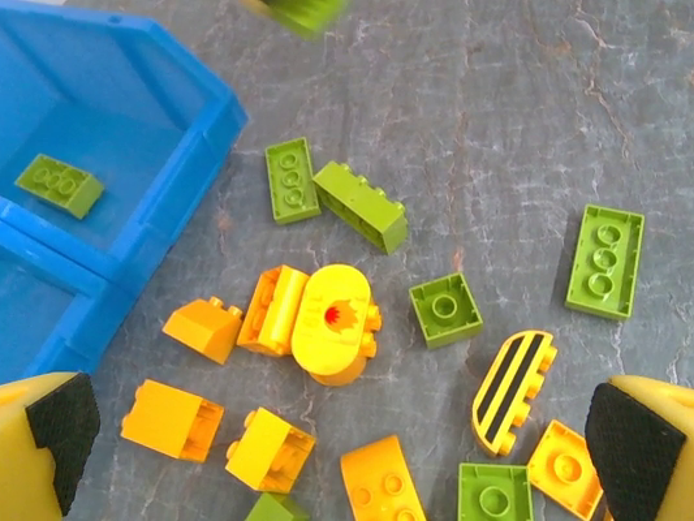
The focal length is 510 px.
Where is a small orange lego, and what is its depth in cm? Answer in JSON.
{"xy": [207, 328], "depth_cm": 29.7}
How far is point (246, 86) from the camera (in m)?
0.440
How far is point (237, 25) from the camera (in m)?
0.487
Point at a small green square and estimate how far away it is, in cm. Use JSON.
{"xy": [448, 313], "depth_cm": 29.1}
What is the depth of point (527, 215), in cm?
32.3
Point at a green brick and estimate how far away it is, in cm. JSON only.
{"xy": [604, 274], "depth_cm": 28.2}
